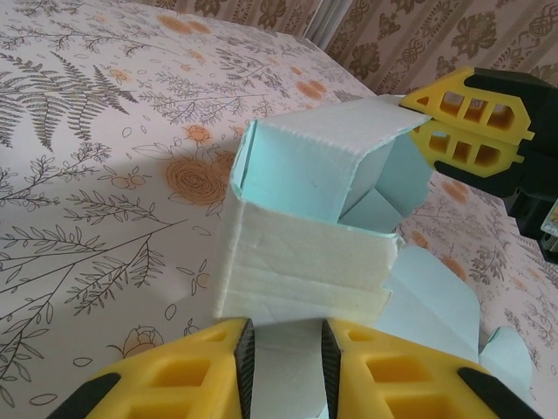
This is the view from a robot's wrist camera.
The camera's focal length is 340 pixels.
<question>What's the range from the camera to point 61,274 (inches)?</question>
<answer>about 5.8 inches</answer>
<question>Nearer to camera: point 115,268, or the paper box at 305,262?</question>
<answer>the paper box at 305,262</answer>
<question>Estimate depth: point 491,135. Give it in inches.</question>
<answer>about 6.2 inches</answer>
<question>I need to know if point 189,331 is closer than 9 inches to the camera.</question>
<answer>yes</answer>
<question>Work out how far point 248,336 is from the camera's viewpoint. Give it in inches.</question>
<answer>about 3.4 inches</answer>
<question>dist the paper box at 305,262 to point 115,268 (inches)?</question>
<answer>about 4.7 inches</answer>
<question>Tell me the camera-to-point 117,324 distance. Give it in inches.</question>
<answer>about 5.6 inches</answer>
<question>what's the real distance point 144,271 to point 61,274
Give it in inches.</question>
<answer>about 1.4 inches</answer>
